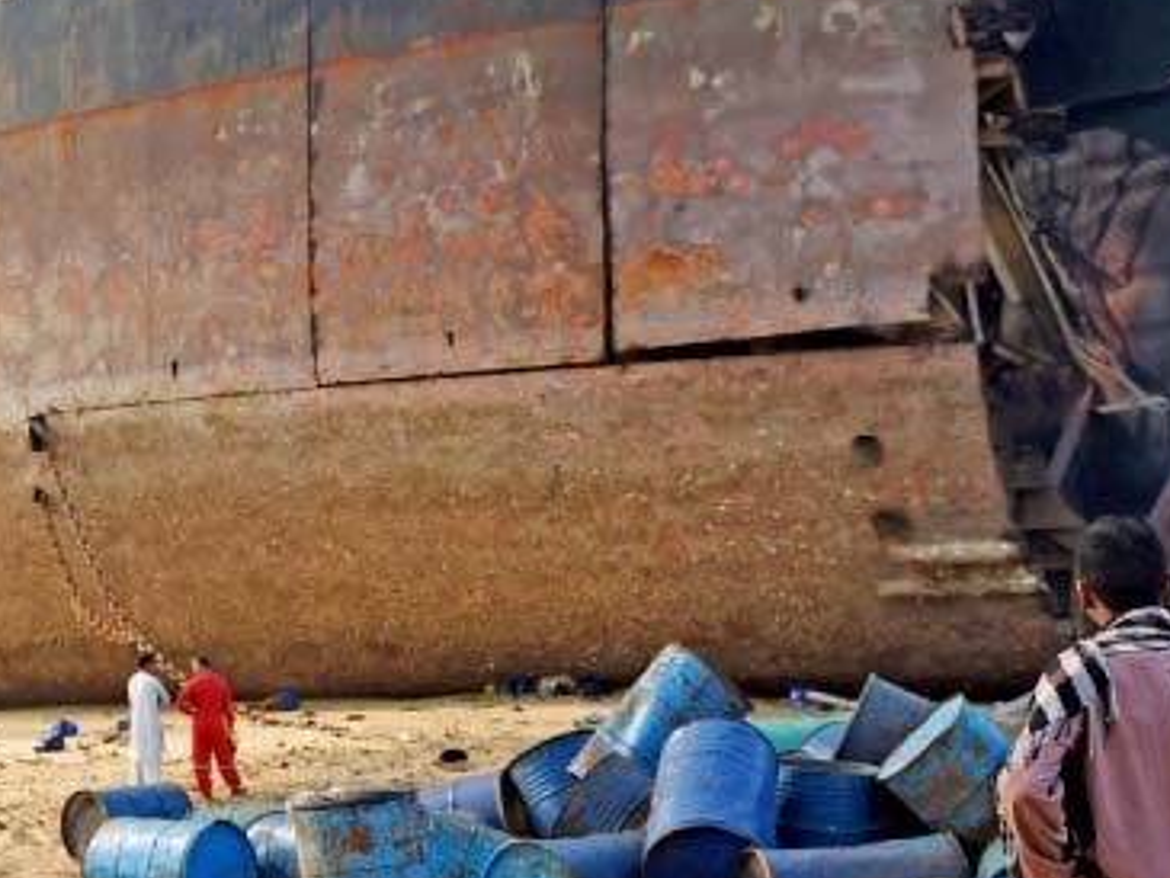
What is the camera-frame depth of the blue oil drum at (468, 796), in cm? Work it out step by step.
Edge pixels: (419, 800), (502, 800)
Actual size across the view ≈ 34.2 cm
Size in pixels = 502 − 419 = 83 px
Focal length ≈ 1810 px
Depth = focal length × actual size ÷ size in pixels = 1810 × 34.2 ÷ 83 = 745.8 cm
